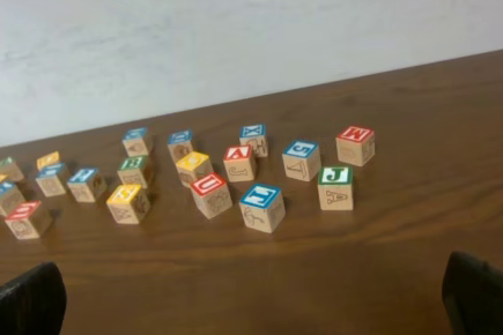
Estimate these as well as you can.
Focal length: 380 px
### Sliding the animal-picture cube at (301, 157) straight sideways in the image until it meets the blue-faced cube at (88, 186), which direction would it travel: left or right?
left

### Measured horizontally, which is nearer the left border of the photo: the blue-faced cube at (88, 186) or the animal-picture cube at (301, 157)?
the blue-faced cube

